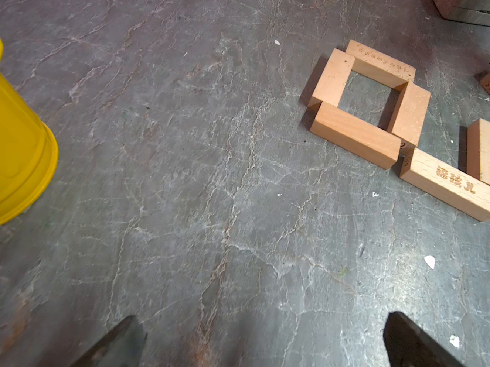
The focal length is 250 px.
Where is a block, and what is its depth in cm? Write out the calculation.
Position in the image: (463, 192)
Edge pixels: (443, 201), (459, 170)
Span in pixels = sqrt((459 - 443)^2 + (201 - 170)^2) = 35 px
Real span: about 2.8 cm
Distance = focal length * real span / span in pixels = 250 * 2.8 / 35 = 20.0 cm
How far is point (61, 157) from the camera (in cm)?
17.8
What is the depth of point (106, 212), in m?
0.167
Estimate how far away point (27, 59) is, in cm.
21.1
